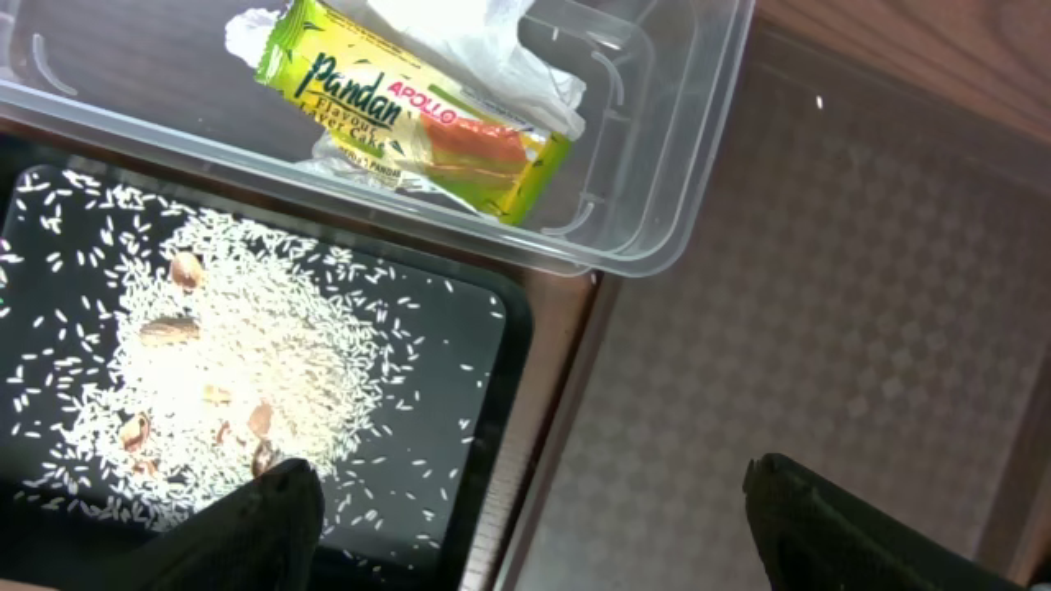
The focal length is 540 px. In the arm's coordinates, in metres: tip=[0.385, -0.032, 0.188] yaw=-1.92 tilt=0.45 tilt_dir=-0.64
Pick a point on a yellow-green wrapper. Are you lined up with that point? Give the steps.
Yellow-green wrapper: pixel (411, 122)
Going straight down, the gripper lands at: (476, 349)
Offset right in the image ≈ -0.034 m
Offset up in the image ≈ 0.110 m
Image right, in the arm's axes = (cos(yaw), sin(yaw)) = (cos(-1.92), sin(-1.92)) = (-0.342, -0.940)
Image up, in the arm's axes = (-sin(yaw), cos(yaw)) = (0.940, -0.342)
Move = offset right × image right + offset up × image up = -0.034 × (-0.342, -0.940) + 0.110 × (0.940, -0.342) = (0.115, -0.006) m
Goal = tip + move = (0.385, -0.032) + (0.115, -0.006) = (0.500, -0.038) m
Length of the move = √(0.115² + (-0.006)²) = 0.115 m
Lined up (within 0.02 m)? 0.115 ≥ 0.02, so no
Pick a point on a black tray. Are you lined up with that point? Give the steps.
Black tray: pixel (50, 540)
Going straight down, the gripper lands at: (476, 349)
Offset right in the image ≈ -0.214 m
Offset up in the image ≈ -0.097 m
Image right, in the arm's axes = (cos(yaw), sin(yaw)) = (cos(-1.92), sin(-1.92)) = (-0.342, -0.940)
Image up, in the arm's axes = (-sin(yaw), cos(yaw)) = (0.940, -0.342)
Move = offset right × image right + offset up × image up = -0.214 × (-0.342, -0.940) + (-0.097) × (0.940, -0.342) = (-0.018, 0.234) m
Goal = tip + move = (0.385, -0.032) + (-0.018, 0.234) = (0.367, 0.202) m
Length of the move = √((-0.018)² + 0.234²) = 0.235 m
Lined up (within 0.02 m)? 0.235 ≥ 0.02, so no
